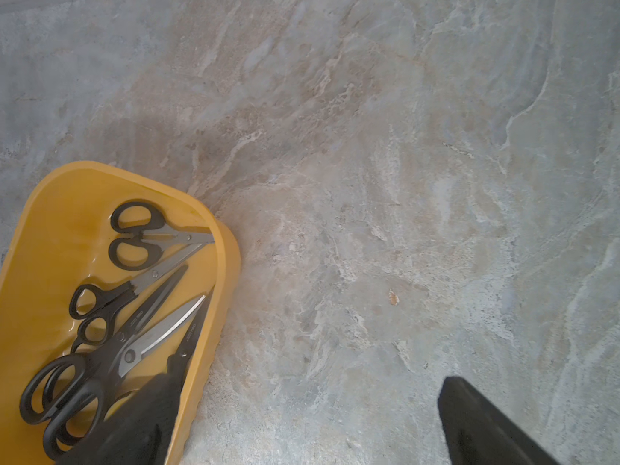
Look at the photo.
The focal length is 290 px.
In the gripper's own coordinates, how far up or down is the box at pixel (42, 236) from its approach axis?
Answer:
1.0 in down
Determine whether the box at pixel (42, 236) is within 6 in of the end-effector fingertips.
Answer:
No
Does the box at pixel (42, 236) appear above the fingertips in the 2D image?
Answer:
Yes
